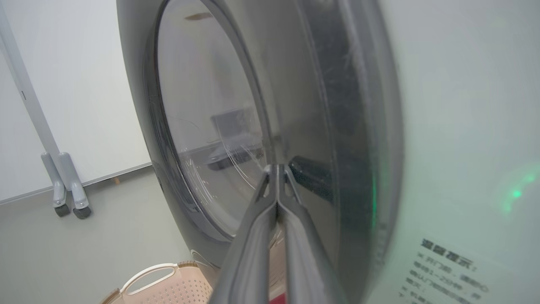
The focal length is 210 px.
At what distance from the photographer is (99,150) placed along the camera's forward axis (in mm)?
966

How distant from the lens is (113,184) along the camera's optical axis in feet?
3.878

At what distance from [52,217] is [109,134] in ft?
1.521

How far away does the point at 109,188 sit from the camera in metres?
1.145

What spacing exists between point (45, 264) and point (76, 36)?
2.904 ft

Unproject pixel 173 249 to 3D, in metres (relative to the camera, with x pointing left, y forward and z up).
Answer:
(0.314, 0.680, -0.263)

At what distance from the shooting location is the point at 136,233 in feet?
2.518

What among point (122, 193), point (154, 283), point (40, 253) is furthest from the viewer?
point (122, 193)

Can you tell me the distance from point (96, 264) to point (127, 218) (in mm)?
235

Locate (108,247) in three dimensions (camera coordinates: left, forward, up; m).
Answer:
(0.560, 0.712, -0.270)

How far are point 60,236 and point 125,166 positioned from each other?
39.0 cm

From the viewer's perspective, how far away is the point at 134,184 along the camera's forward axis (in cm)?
114.8

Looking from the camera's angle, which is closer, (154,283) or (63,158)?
(154,283)

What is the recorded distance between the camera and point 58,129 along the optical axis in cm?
86.3

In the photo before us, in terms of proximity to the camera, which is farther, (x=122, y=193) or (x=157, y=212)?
(x=122, y=193)

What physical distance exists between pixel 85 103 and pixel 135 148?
0.904 feet

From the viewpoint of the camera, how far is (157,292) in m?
0.424

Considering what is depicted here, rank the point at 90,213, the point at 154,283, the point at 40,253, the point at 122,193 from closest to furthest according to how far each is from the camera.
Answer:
the point at 154,283
the point at 40,253
the point at 90,213
the point at 122,193

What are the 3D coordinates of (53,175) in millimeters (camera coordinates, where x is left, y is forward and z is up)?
(979, 907, -23)

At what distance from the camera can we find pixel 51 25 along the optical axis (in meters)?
0.752

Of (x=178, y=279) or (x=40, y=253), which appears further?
(x=40, y=253)

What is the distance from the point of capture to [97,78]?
34.91 inches

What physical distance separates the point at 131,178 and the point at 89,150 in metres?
0.323
